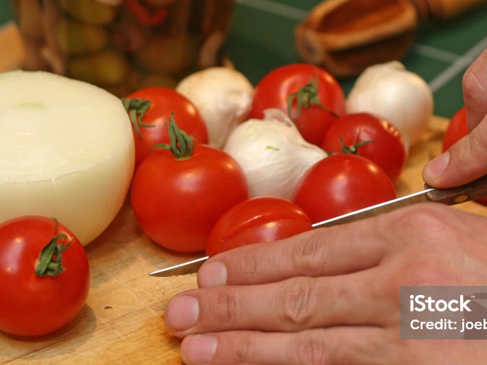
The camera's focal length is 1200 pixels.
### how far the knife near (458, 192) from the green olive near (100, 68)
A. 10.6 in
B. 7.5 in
B. 7.5 in

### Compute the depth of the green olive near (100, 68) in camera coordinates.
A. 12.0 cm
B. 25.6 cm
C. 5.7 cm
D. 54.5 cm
D. 54.5 cm

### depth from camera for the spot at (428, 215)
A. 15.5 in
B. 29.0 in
A. 15.5 in

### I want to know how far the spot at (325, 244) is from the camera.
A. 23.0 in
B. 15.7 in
B. 15.7 in

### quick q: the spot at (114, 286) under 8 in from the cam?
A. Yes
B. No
B. No

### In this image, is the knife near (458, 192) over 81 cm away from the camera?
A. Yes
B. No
B. No

